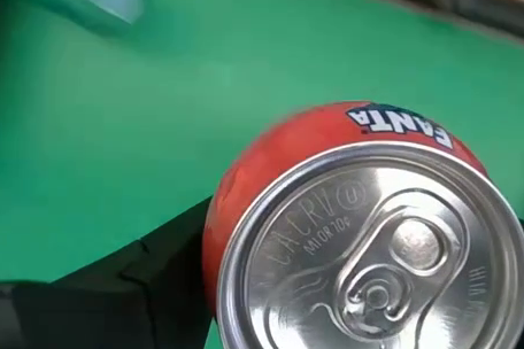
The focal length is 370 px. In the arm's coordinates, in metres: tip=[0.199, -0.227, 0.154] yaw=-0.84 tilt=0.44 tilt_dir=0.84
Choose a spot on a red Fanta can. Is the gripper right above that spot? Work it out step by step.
Red Fanta can: at (375, 225)
Where the gripper would land: (346, 211)
Offset right in the picture ~ 0.003 m
Offset up in the picture ~ 0.002 m
Picture right, in the arm's axes = (cos(yaw), sin(yaw)) = (cos(-0.84), sin(-0.84)) = (0.667, -0.745)
Picture up, in the arm's axes = (-sin(yaw), cos(yaw)) = (0.745, 0.667)
Move = offset right * picture right + offset up * picture up = 0.003 * (0.667, -0.745) + 0.002 * (0.745, 0.667) = (0.003, -0.001) m
Goal = tip + move = (0.199, -0.227) + (0.003, -0.001) = (0.202, -0.228) m
Length of the move = sqrt(0.003**2 + (-0.001)**2) = 0.003 m
Lined up (within 0.02 m)? 0.003 < 0.02, so yes
